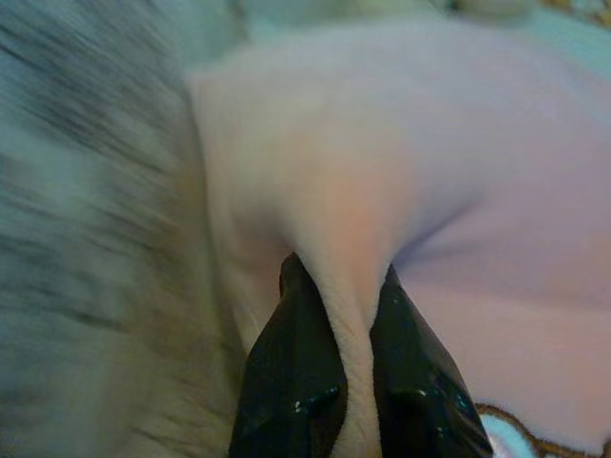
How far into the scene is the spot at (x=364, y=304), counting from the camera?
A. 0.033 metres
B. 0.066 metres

B.

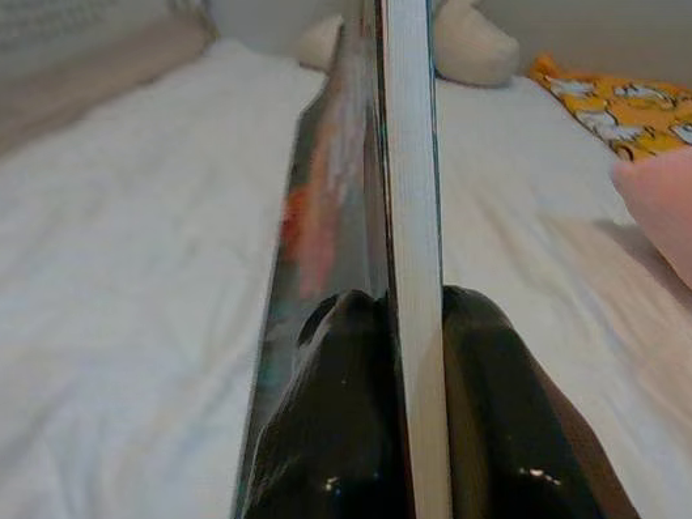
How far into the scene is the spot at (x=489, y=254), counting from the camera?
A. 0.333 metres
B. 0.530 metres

B.

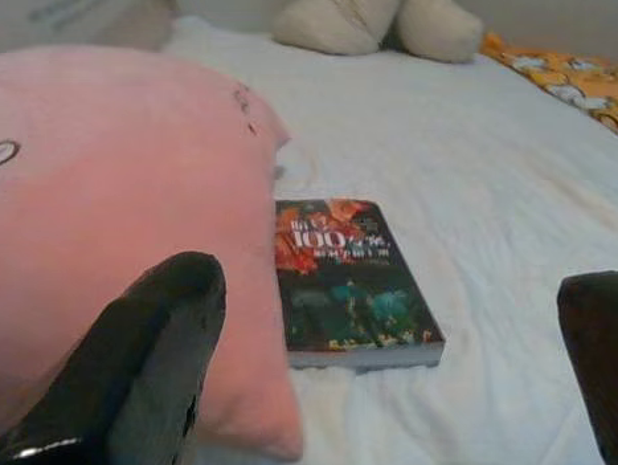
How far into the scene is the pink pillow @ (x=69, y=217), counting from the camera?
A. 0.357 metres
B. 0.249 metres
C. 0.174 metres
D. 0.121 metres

B.

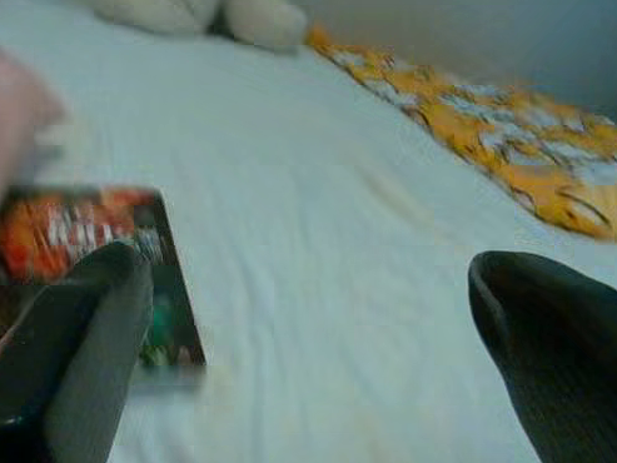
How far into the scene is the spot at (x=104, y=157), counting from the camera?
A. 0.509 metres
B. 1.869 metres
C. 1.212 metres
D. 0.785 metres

A.

